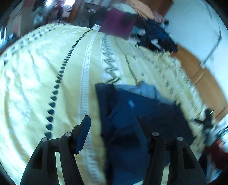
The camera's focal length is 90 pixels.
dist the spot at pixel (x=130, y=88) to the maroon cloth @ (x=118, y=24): 1.210 metres
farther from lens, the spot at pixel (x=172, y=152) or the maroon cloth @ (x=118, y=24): the maroon cloth @ (x=118, y=24)
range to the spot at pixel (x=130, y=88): 0.354 metres
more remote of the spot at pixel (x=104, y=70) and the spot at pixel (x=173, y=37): the spot at pixel (x=173, y=37)
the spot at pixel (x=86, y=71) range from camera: 0.305 metres
